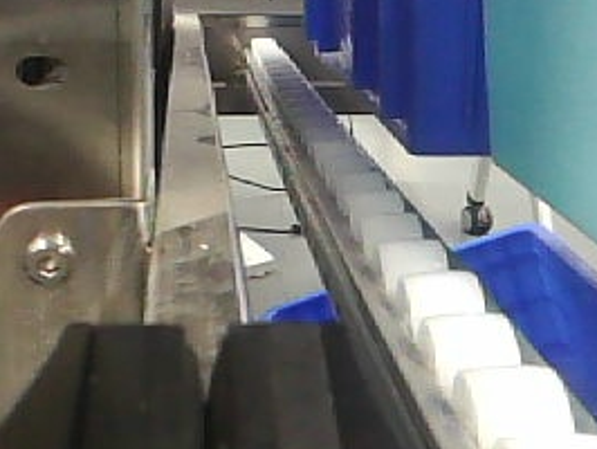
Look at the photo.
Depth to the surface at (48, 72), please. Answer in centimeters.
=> 25.5
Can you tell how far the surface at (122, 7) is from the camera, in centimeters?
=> 26.2
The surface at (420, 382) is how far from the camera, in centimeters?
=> 29.9
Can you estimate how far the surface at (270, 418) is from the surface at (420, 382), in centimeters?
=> 20.5
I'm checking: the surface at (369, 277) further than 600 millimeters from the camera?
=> no
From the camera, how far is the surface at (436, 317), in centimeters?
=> 31.8
